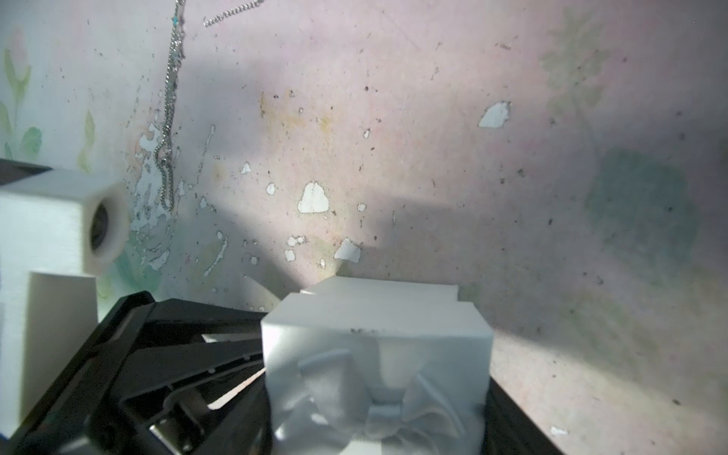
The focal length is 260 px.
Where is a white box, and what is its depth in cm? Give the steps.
Pixel: (377, 362)
Opposite edges: (265, 366), (488, 366)
Size in the image = 488 - 265 = 223 px
True size ≈ 6.4 cm
Distance = focal length × true size / size in the image = 260 × 6.4 / 223 = 7.5 cm
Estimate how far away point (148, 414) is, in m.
0.11
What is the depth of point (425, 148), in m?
0.13
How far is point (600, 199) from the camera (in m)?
0.10
